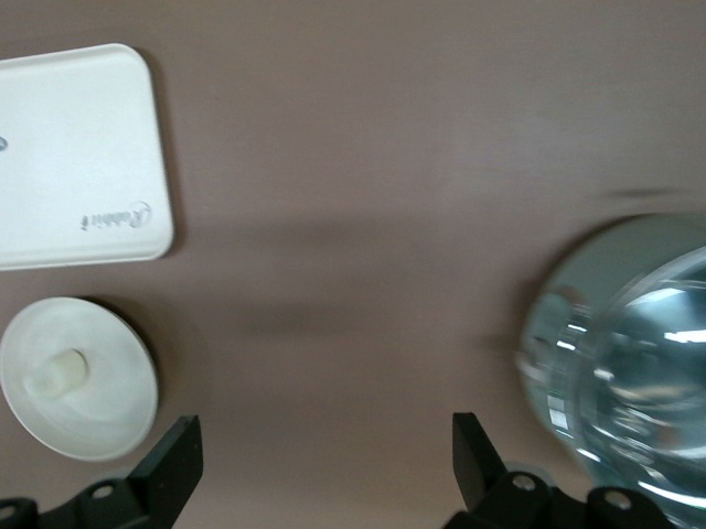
dist the spot at pixel (107, 214) to the spot at pixel (285, 194)?
A. 10.0 centimeters
B. 20.2 centimeters
B.

How far does the spot at pixel (277, 387) lie from the point of view of this shot?
A. 24.6 centimeters
B. 47.4 centimeters
C. 12.7 centimeters
B.

I need to know if the spot at pixel (627, 57) is closer than 20 centimeters to the camera.
A. Yes
B. No
B.

